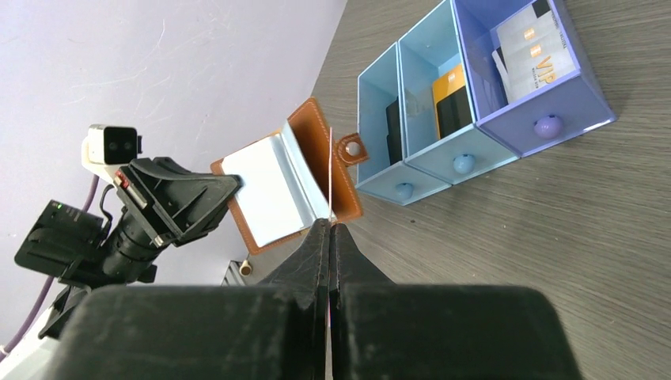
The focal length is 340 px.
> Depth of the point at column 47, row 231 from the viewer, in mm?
About 341 millimeters.
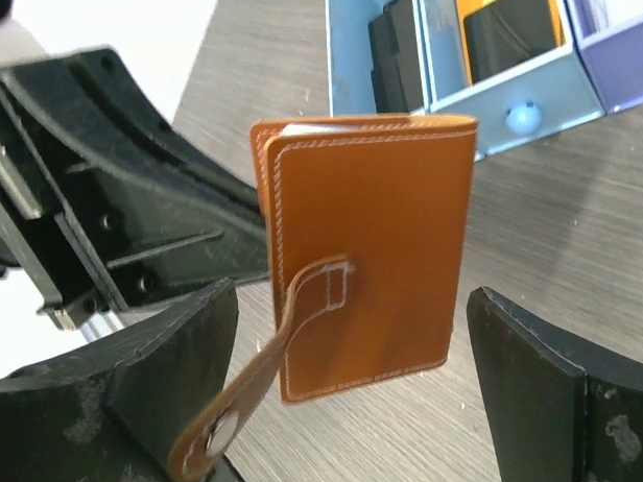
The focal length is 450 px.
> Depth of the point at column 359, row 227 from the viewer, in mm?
About 142 millimeters.
